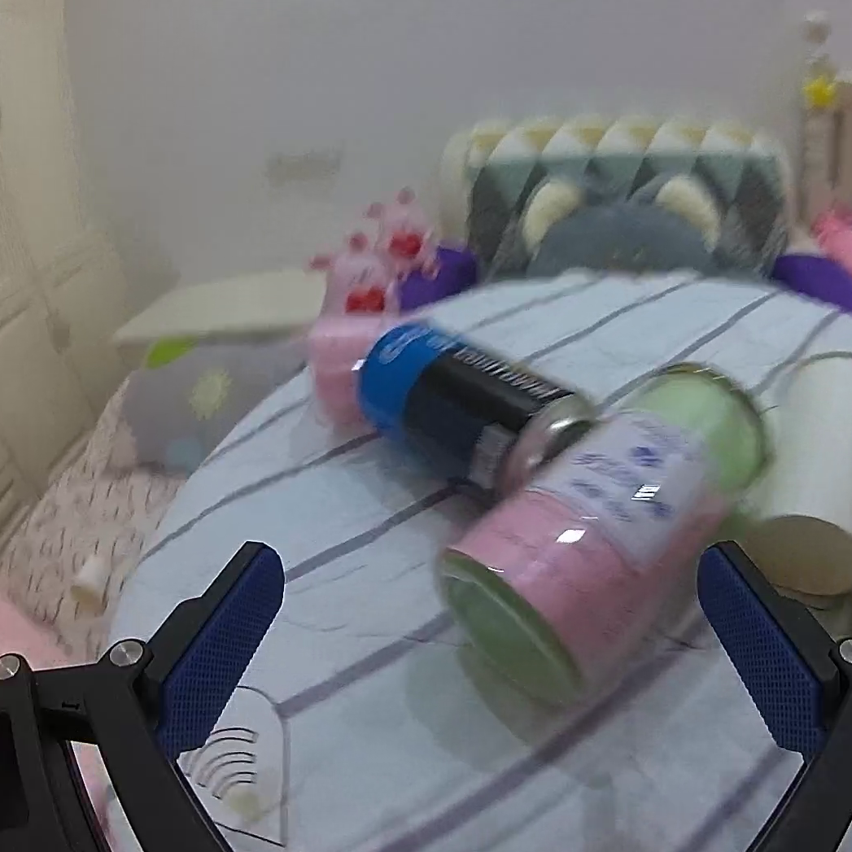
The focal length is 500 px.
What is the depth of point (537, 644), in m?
0.126
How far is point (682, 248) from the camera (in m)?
0.793
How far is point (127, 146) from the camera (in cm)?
119.7
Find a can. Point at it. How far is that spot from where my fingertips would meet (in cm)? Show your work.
Where the fingertips would meet: at (485, 530), depth ≈ 13.1 cm
Can: at (478, 414), depth ≈ 20.2 cm
Ahead = object depth − fingertip depth = 20.2 − 13.1 = 7.1 cm
Right of the fingertips ≈ -0.3 cm
Down from the fingertips ≈ -2.9 cm
Total distance = √(ahead² + right² + down²) = √(7.1² + (-0.3)² + (-2.9)²) = 7.7 cm
